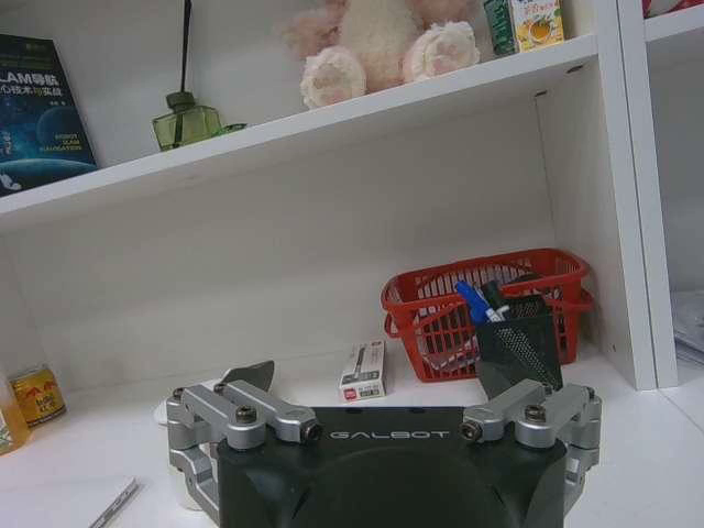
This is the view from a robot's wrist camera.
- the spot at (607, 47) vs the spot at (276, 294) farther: the spot at (276, 294)
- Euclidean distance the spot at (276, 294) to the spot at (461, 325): 0.332 m
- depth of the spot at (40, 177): 0.636 m
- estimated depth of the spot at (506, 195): 0.626 m
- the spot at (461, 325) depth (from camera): 0.505 m
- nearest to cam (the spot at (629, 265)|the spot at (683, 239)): the spot at (629, 265)
